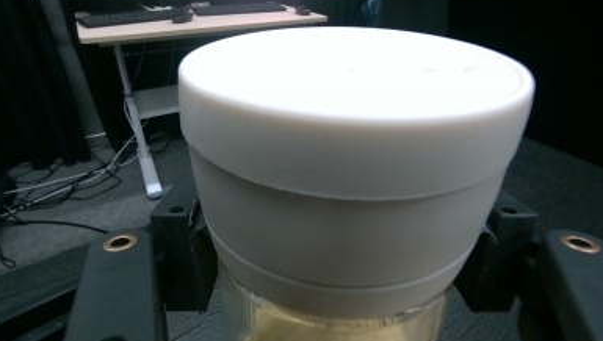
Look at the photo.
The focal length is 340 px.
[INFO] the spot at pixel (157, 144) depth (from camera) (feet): 6.3
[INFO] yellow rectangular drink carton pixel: No yellow rectangular drink carton in view
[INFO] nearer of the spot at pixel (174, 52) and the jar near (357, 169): jar near (357, 169)
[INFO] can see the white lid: Yes
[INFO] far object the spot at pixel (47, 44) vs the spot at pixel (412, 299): spot at pixel (47, 44)
